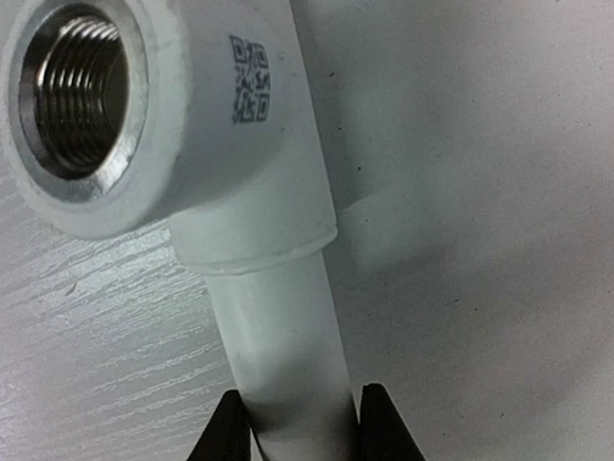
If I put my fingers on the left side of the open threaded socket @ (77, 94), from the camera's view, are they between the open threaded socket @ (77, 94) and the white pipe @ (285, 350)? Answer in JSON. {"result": "no"}
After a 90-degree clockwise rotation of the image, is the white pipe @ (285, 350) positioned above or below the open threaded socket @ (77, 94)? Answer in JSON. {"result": "below"}
